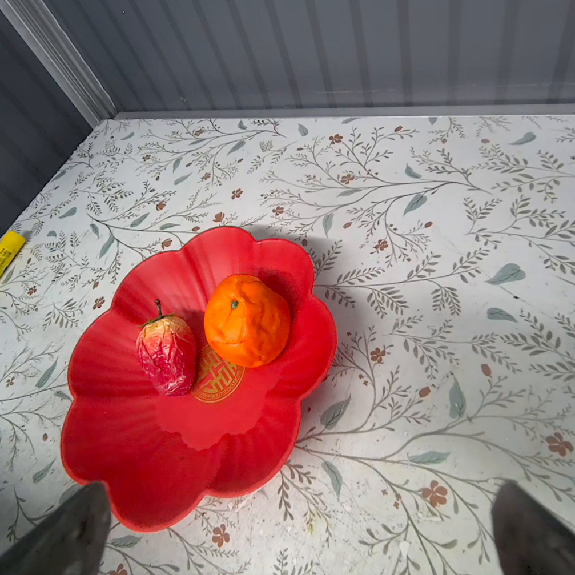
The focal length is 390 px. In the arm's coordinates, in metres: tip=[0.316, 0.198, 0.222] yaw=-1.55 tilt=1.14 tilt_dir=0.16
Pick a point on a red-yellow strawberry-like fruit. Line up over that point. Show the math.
Red-yellow strawberry-like fruit: pixel (168, 342)
Spot straight below the gripper: (386, 563)
Error right in the picture: about -0.170 m
Error up in the picture: about 0.156 m
Picture right, in the arm's axes = (cos(yaw), sin(yaw)) = (cos(-1.55), sin(-1.55)) = (0.021, -1.000)
Picture up, in the arm's axes = (-sin(yaw), cos(yaw)) = (1.000, 0.021)
Move = error right * picture right + error up * picture up = -0.170 * (0.021, -1.000) + 0.156 * (1.000, 0.021) = (0.152, 0.173) m
Goal = tip + move = (0.316, 0.198) + (0.152, 0.173) = (0.468, 0.371) m
Distance to move = sqrt(0.152^2 + 0.173^2) = 0.230 m
Lined up to begin with (within 0.02 m)? 0.230 >= 0.02, so no
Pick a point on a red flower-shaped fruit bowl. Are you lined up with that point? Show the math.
Red flower-shaped fruit bowl: pixel (171, 449)
Spot straight below the gripper: (386, 563)
Error right in the picture: about -0.172 m
Error up in the picture: about 0.080 m
Picture right, in the arm's axes = (cos(yaw), sin(yaw)) = (cos(-1.55), sin(-1.55)) = (0.021, -1.000)
Picture up, in the arm's axes = (-sin(yaw), cos(yaw)) = (1.000, 0.021)
Move = error right * picture right + error up * picture up = -0.172 * (0.021, -1.000) + 0.080 * (1.000, 0.021) = (0.076, 0.174) m
Goal = tip + move = (0.316, 0.198) + (0.076, 0.174) = (0.392, 0.372) m
Distance to move = sqrt(0.076^2 + 0.174^2) = 0.190 m
Lined up (within 0.02 m)? 0.190 >= 0.02, so no
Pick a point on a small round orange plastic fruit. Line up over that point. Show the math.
Small round orange plastic fruit: pixel (248, 318)
Spot straight below the gripper: (386, 563)
Error right in the picture: about -0.083 m
Error up in the picture: about 0.150 m
Picture right, in the arm's axes = (cos(yaw), sin(yaw)) = (cos(-1.55), sin(-1.55)) = (0.021, -1.000)
Picture up, in the arm's axes = (-sin(yaw), cos(yaw)) = (1.000, 0.021)
Move = error right * picture right + error up * picture up = -0.083 * (0.021, -1.000) + 0.150 * (1.000, 0.021) = (0.148, 0.086) m
Goal = tip + move = (0.316, 0.198) + (0.148, 0.086) = (0.464, 0.284) m
Distance to move = sqrt(0.148^2 + 0.086^2) = 0.171 m
Lined up to begin with (within 0.02 m)? 0.171 >= 0.02, so no
